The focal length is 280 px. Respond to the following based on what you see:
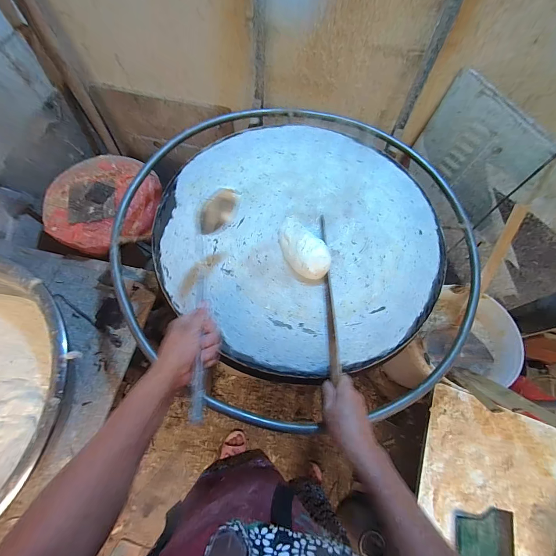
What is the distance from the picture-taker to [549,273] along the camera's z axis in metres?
0.74

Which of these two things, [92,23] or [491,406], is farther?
[92,23]

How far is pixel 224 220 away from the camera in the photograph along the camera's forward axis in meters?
0.51

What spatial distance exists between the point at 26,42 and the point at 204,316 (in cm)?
108.8

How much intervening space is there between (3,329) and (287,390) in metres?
0.99

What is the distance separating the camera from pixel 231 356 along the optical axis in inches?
20.05

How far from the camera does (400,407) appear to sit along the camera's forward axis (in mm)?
522

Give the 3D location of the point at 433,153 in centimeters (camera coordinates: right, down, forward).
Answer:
(49.9, -39.7, 88.3)

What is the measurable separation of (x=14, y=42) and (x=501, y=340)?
5.410 feet

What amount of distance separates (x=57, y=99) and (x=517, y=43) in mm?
1362

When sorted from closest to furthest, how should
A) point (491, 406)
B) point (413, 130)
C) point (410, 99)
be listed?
point (491, 406)
point (410, 99)
point (413, 130)

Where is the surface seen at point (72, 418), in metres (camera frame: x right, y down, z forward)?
(-0.466, 0.320, 0.643)

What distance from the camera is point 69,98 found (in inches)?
38.50

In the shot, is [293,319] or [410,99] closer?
[293,319]

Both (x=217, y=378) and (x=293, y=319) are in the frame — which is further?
(x=217, y=378)

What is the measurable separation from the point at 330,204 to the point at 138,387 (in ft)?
1.71

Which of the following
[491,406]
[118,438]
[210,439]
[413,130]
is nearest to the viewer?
[118,438]

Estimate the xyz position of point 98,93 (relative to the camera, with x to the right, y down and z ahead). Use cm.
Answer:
(-63.1, -65.0, 99.5)

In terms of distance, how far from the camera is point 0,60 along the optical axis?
0.79m

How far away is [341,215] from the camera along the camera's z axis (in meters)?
0.64

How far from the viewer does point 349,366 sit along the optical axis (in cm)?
51.5

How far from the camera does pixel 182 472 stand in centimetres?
115.6

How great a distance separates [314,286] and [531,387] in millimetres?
1509
